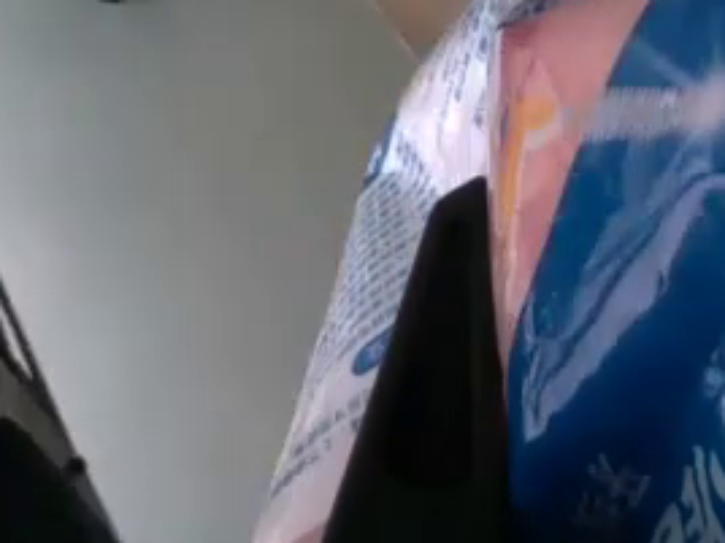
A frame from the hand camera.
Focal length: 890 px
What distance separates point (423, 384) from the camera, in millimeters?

I'd estimate 82 millimeters.

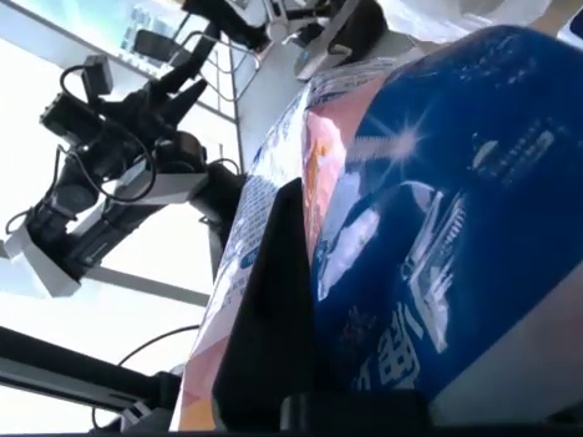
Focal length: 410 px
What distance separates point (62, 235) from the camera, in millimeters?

I'd estimate 656 millimeters.

